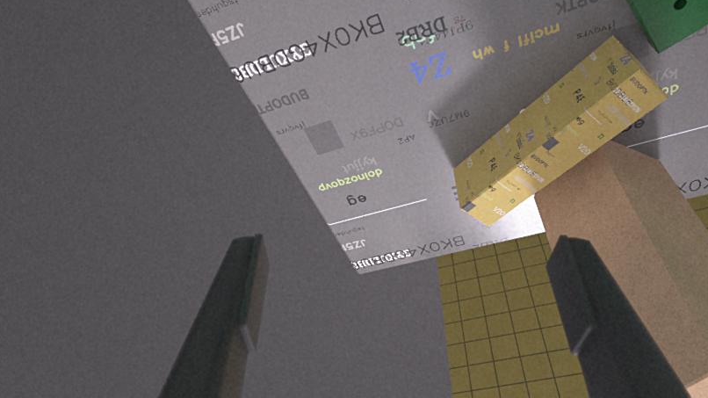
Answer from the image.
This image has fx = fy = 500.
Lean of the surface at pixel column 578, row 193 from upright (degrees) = 0
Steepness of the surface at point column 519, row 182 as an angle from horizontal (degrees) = 0
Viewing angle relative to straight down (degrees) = 43
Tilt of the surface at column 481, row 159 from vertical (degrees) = 0
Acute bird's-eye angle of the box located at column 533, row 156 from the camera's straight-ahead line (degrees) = 35
